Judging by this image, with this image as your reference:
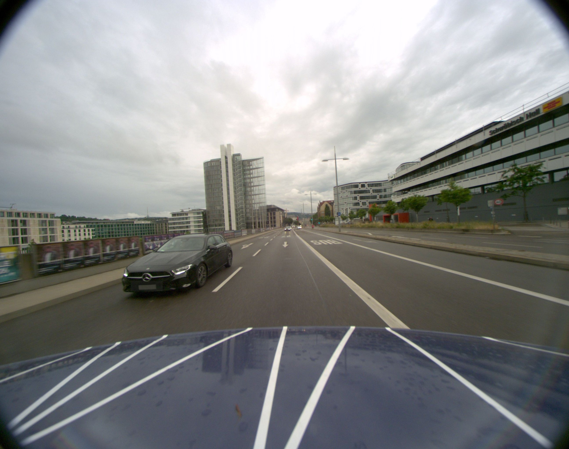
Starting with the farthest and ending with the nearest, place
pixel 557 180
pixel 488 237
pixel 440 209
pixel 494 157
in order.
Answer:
pixel 440 209, pixel 494 157, pixel 557 180, pixel 488 237

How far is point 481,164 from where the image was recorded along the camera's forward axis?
40.9 meters

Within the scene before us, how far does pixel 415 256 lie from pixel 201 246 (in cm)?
861

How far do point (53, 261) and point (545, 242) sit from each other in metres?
22.4

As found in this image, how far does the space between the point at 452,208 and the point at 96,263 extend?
64.8 m

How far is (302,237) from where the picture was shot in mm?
21051

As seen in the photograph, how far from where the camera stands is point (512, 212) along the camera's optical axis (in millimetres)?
36512

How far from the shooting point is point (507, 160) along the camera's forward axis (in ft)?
129

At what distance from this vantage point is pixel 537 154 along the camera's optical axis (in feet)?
121

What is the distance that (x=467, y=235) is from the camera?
16.9m

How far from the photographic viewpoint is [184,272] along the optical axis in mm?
4854

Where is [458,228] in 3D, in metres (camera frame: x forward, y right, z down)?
(23.31, 20.14, 0.24)

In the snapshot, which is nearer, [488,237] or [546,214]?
[488,237]

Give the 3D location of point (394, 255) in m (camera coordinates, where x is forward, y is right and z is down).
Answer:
(8.92, 4.86, 1.30)

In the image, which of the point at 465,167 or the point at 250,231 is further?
the point at 465,167

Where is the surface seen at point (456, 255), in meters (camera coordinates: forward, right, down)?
(8.46, 7.23, 1.23)

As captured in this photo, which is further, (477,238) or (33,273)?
(477,238)

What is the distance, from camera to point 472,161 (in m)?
41.4

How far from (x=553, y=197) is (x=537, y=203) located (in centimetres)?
212

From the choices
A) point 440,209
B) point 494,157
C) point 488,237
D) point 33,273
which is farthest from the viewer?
point 440,209

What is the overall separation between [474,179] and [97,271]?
59.2 m

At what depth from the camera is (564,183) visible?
29573mm

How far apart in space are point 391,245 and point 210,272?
1061 cm
